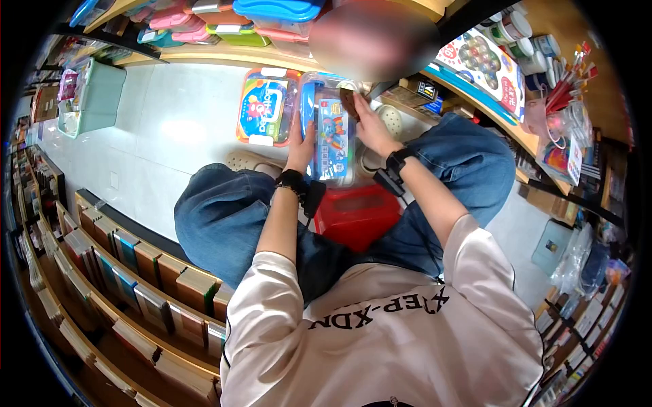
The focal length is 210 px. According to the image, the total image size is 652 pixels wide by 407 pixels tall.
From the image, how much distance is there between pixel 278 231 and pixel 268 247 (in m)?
0.03

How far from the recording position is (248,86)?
52.7 cm

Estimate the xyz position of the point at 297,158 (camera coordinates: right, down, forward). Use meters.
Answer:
(-0.048, -0.081, 0.399)

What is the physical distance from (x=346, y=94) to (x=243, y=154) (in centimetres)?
42.0

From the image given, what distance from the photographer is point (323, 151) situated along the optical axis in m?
0.45

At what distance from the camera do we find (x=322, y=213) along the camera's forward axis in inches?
23.66

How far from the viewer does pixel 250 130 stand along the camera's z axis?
57.3 cm

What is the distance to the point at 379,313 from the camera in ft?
0.83

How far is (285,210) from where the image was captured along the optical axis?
0.35 metres

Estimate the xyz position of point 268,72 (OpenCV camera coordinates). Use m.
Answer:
(-0.158, -0.379, 0.521)

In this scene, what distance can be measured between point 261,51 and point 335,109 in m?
0.37

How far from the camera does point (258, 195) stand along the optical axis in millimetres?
398

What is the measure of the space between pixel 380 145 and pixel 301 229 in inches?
8.85

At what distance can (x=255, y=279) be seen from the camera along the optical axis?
265 millimetres

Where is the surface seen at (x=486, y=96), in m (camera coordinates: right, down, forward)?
(0.345, -0.216, 0.292)

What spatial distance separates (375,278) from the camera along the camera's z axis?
0.35m
